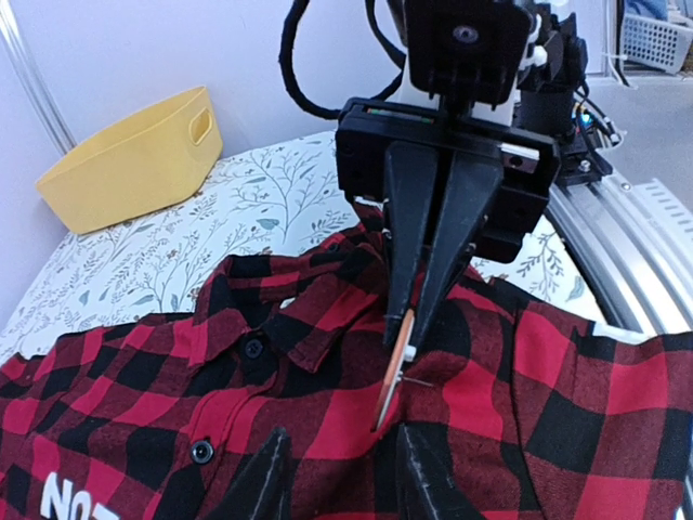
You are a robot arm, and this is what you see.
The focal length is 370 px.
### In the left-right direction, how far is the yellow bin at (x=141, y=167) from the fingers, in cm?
26.2 cm to the left

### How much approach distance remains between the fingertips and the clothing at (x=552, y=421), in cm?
roughly 4.0 cm

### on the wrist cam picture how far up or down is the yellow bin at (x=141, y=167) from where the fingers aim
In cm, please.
0.9 cm up

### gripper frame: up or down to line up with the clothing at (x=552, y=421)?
down

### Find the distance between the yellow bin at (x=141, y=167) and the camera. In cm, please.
roughly 41.8 cm

